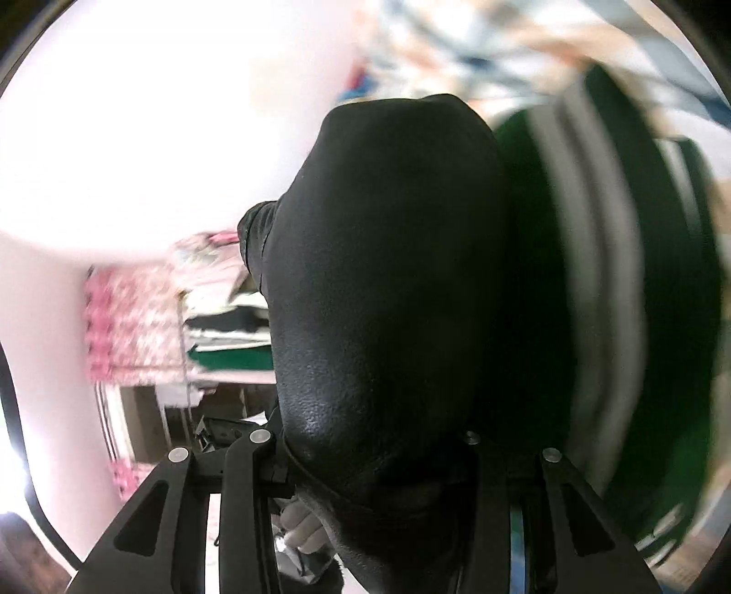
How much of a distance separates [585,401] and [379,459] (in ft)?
0.334

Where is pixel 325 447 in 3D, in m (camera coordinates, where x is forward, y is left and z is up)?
(0.074, 0.012, -0.041)

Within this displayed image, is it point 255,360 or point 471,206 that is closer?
point 471,206

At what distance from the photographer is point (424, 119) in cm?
8.0

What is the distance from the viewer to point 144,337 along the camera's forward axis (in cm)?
188.2

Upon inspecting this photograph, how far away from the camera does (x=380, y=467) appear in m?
0.072

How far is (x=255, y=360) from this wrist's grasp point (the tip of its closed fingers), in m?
1.941

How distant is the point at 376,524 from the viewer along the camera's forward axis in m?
0.069

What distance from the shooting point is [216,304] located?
1802mm

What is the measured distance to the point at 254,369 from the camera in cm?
185.3

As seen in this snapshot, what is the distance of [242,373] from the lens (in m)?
1.843

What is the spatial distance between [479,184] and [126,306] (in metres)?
2.830

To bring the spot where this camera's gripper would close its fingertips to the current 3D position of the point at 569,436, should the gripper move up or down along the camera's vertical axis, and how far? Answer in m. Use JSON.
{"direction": "down", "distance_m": 0.028}

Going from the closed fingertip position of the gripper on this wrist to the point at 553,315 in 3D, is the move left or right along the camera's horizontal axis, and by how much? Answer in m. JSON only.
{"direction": "right", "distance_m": 0.088}

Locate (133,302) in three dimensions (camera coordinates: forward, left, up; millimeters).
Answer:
(1867, 2091, 54)

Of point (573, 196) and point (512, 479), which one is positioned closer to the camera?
point (512, 479)

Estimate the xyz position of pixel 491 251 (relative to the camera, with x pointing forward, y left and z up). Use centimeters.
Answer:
(8.5, -4.1, 1.9)

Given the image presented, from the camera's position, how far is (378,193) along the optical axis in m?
0.079

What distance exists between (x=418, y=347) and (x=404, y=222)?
0.118 ft

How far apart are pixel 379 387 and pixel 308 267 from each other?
4.0 cm

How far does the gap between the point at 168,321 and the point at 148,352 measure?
0.363 meters

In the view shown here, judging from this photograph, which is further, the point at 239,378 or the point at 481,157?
the point at 239,378

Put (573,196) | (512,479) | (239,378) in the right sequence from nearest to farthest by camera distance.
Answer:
(512,479)
(573,196)
(239,378)

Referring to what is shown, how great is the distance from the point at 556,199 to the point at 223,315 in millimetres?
2045

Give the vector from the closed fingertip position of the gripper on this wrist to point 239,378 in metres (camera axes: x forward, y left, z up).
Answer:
(1.736, 0.940, -0.473)

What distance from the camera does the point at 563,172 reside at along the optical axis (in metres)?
0.092

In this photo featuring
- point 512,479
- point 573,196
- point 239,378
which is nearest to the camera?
point 512,479
